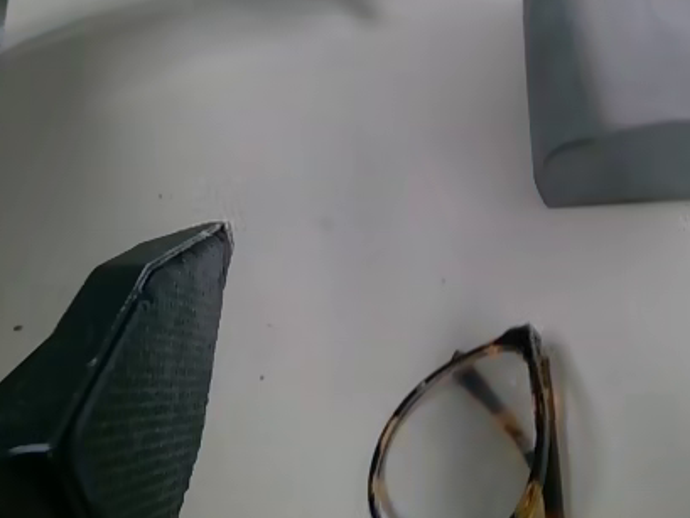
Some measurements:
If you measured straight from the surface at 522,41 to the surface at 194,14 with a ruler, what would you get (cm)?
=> Around 16.0 cm.
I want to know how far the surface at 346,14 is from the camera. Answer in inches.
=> Around 12.0 in.
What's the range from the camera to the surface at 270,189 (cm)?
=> Around 23.2 cm.
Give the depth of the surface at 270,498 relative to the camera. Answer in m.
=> Around 0.161 m.
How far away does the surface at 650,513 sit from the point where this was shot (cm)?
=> Around 14.1 cm.
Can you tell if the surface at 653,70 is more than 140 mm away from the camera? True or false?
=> True.
